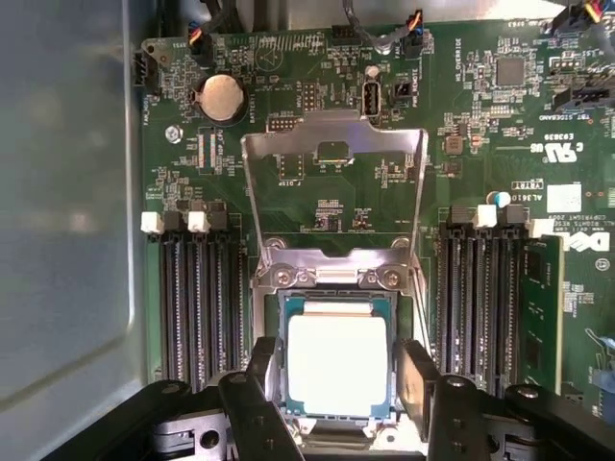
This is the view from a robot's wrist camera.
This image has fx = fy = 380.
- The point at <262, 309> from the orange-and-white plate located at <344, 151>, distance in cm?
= not in this picture
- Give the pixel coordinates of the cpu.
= <338, 365>
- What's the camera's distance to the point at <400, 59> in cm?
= 16.0
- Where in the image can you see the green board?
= <461, 97>
